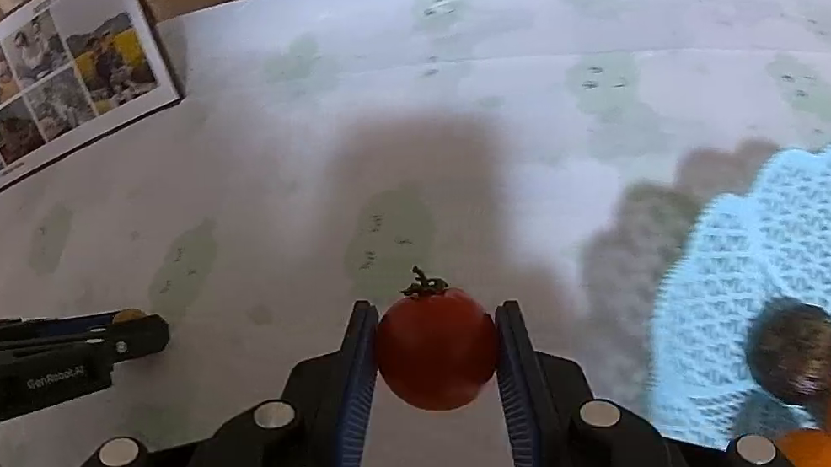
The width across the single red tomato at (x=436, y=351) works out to 1.1 inches.
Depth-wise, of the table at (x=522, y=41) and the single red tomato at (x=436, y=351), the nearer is the single red tomato.
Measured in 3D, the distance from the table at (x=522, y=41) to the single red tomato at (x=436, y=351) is 10.7 inches.
